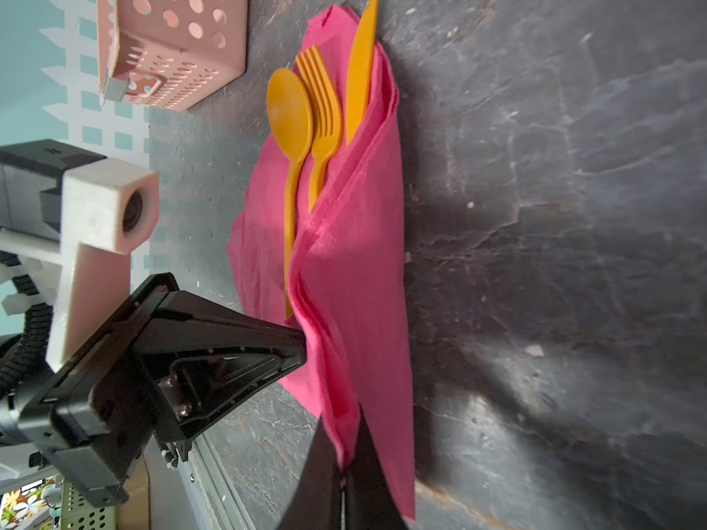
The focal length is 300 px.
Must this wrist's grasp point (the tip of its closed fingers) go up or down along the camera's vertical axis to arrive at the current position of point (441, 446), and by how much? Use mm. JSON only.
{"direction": "down", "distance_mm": 18}

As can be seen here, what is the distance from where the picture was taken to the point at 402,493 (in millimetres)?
114

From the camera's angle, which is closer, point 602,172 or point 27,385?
point 602,172

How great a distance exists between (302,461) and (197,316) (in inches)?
4.30

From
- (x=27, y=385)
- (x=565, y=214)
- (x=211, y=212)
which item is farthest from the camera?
(x=211, y=212)

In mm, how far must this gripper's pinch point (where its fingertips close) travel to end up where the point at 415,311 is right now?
50

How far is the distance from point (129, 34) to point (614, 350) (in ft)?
0.88

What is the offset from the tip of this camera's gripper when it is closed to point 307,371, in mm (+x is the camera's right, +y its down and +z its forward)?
(-22, 10, 75)

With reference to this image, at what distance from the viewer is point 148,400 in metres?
0.15

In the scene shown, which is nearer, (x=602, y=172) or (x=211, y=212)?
(x=602, y=172)

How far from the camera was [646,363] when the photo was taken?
0.07 meters

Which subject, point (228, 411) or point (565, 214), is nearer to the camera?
point (565, 214)

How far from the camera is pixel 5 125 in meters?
0.48

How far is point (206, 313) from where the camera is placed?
16.0 centimetres

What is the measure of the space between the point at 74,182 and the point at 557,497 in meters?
0.19

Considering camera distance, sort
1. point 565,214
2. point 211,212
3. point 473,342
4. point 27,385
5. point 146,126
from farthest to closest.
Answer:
point 146,126 → point 211,212 → point 27,385 → point 473,342 → point 565,214

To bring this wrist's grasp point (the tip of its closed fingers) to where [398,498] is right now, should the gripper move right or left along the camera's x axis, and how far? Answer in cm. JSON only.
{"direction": "right", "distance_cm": 2.1}

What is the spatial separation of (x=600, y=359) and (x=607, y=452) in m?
0.02

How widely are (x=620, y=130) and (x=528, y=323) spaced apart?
0.174ft

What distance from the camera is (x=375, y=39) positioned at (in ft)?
0.42

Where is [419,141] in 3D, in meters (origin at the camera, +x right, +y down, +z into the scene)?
(0.026, -0.046, 0.117)

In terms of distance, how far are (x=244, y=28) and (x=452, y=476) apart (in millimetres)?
288

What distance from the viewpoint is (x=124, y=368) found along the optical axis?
13.1 cm

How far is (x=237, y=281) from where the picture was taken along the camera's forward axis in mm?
248

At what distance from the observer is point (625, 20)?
74 mm

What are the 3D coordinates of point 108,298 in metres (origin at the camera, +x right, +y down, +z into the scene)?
(-0.126, 0.016, 0.148)

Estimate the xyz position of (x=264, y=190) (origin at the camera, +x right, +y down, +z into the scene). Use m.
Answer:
(-0.062, -0.049, 0.203)
